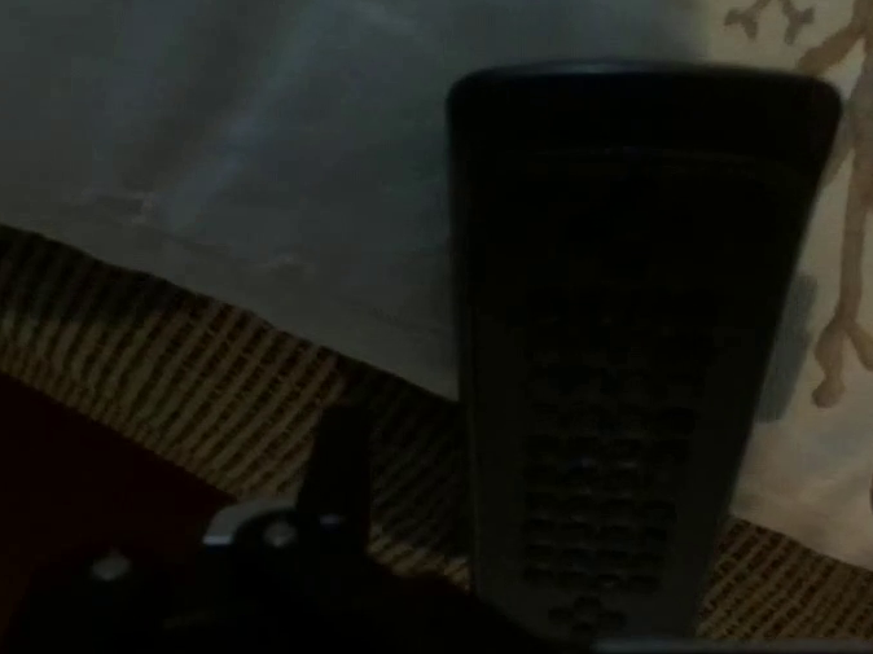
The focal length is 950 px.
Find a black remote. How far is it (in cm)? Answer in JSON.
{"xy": [636, 169], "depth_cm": 13.3}
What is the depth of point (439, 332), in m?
0.16
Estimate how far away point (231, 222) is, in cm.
15.1
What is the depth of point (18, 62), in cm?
13.8
